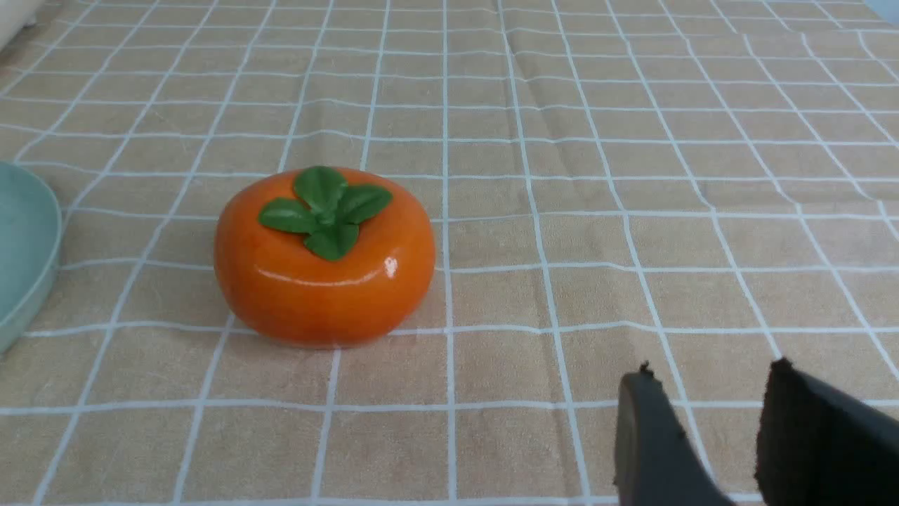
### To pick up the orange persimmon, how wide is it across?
Around 87 mm.

